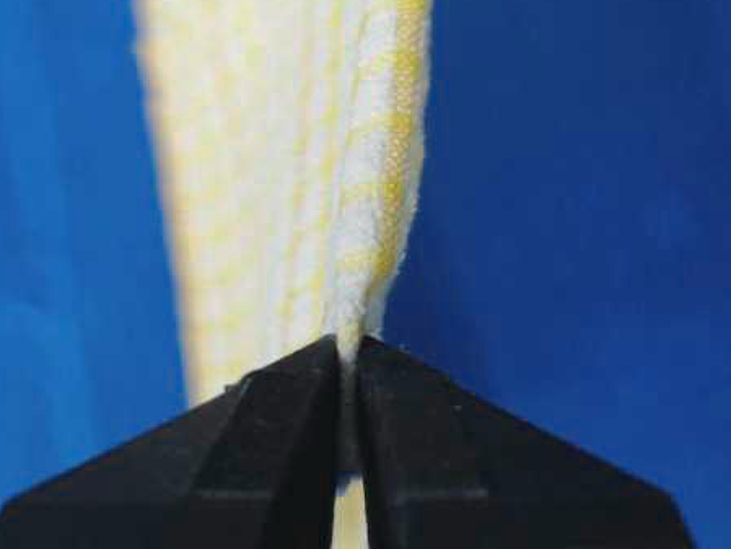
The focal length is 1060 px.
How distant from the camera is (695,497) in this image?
0.828 ft

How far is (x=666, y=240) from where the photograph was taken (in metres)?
0.278

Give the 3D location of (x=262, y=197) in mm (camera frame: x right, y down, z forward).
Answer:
(-28, -21, 292)

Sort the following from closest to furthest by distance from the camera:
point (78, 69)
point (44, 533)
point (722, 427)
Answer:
1. point (44, 533)
2. point (722, 427)
3. point (78, 69)

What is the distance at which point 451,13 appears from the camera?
0.317 metres

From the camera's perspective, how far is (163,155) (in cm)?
31.6

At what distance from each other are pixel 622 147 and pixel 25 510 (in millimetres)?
236

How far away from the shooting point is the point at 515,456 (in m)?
0.098

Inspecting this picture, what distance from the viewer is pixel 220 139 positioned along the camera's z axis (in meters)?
0.308

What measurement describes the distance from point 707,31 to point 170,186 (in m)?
0.159

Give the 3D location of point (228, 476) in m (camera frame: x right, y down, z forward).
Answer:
(-0.012, 0.018, 0.091)

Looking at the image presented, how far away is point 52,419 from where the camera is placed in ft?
0.969

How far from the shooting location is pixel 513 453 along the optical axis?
0.324ft

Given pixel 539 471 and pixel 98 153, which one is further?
pixel 98 153

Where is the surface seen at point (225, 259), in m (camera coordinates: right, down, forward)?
(-0.039, -0.004, 0.294)

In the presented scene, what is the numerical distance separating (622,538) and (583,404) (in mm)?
190

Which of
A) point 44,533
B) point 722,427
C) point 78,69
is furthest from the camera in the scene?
point 78,69

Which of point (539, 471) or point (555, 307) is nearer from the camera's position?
point (539, 471)

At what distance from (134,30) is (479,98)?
0.367ft

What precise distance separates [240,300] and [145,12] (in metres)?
0.107

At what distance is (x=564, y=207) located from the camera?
0.287 meters

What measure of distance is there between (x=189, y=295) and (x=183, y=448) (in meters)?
0.203

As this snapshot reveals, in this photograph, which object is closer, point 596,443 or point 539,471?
point 539,471
